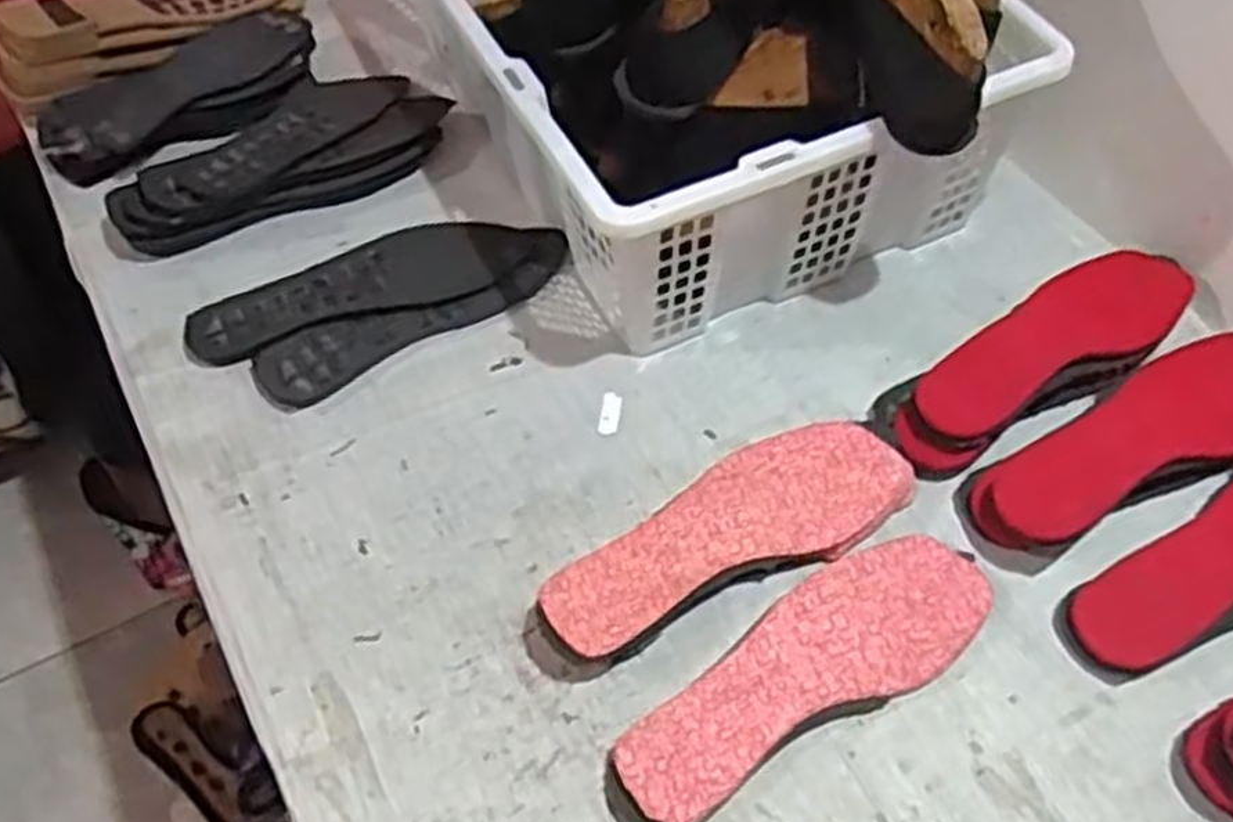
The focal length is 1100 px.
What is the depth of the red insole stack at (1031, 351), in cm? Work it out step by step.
Opposite edges: (891, 444), (1184, 269)
Real size ≈ 23.1 cm
Apparent size = √((1184 - 891)² + (444 - 269)²) = 341 px
Distance from the camera = focal length · real size / apparent size = 1100 · 23.1 / 341 = 74.5 cm
